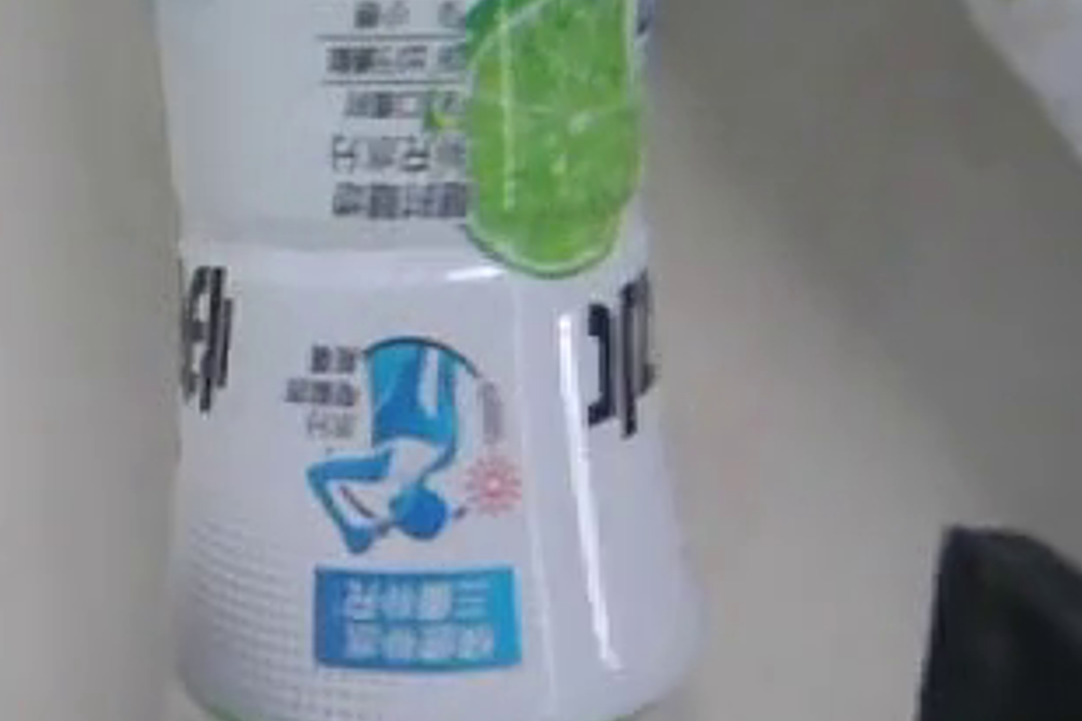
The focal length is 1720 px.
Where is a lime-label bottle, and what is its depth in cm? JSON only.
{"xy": [411, 306], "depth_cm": 18.9}
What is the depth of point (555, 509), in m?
0.19
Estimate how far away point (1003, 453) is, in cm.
25.1
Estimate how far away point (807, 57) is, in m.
0.25
